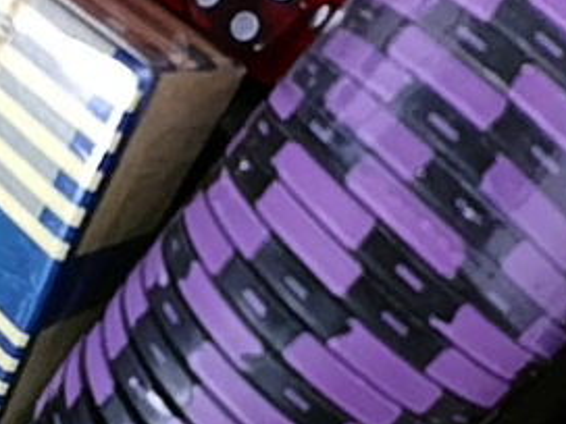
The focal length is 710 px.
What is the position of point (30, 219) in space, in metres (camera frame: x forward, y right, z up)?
(0.077, -0.029, 0.000)

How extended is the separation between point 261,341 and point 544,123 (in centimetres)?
2.9

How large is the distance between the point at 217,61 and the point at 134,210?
0.064ft

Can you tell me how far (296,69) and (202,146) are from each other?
22 mm

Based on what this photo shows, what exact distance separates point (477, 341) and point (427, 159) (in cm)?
1.5

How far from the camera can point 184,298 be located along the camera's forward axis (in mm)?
62

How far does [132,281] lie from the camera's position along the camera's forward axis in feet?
0.231

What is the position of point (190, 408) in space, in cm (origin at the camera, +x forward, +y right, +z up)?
(6.0, -0.8, -1.7)

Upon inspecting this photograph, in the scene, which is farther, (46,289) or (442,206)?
(46,289)

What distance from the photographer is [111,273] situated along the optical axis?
8.5cm

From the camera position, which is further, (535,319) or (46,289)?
(46,289)

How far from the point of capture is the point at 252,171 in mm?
62

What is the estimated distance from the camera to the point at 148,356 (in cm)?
6.3

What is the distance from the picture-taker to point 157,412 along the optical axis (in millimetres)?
61

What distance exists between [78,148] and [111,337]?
0.79 inches

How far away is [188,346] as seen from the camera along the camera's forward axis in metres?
0.061

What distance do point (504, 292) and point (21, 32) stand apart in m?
0.056

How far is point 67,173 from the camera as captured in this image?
0.073m

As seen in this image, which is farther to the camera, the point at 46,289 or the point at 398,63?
the point at 46,289

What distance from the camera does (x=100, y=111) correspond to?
7.0 cm

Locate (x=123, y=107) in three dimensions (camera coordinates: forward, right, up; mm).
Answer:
(69, -16, 11)
